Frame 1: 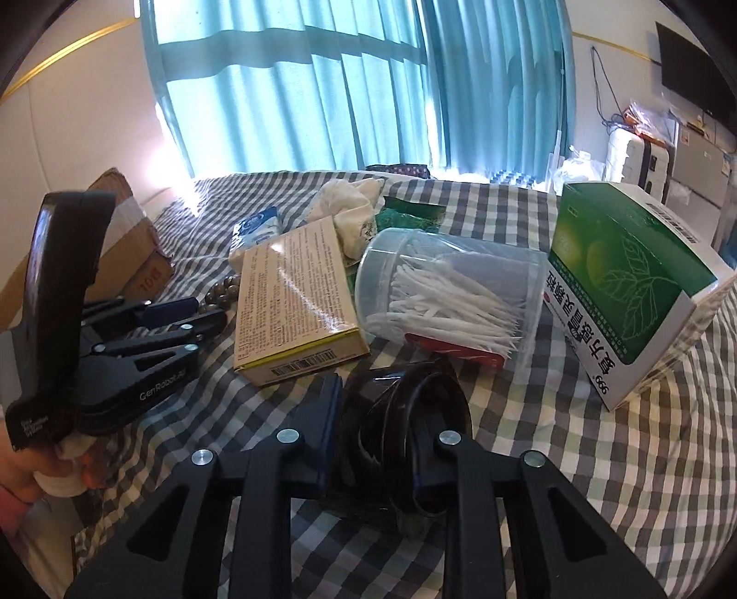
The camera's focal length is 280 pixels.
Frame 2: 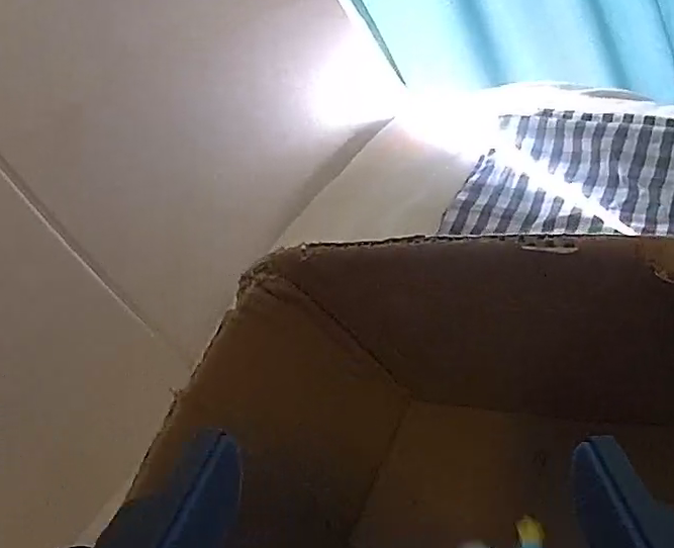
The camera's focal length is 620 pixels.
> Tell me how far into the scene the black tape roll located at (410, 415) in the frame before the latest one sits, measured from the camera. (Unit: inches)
Approx. 3.4 inches.
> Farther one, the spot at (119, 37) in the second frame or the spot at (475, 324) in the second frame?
The spot at (119, 37) in the second frame.
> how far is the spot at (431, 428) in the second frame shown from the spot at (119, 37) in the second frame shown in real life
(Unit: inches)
Approx. 14.9 inches.
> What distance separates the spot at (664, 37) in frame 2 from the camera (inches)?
Approx. 38.0 inches.
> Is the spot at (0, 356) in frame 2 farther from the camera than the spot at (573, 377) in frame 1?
Yep.
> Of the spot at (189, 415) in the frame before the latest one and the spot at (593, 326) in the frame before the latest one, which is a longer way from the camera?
The spot at (189, 415) in the frame before the latest one.
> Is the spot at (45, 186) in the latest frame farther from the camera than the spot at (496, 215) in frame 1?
Yep.
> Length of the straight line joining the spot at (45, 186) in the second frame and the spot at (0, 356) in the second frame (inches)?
Approx. 5.6 inches.
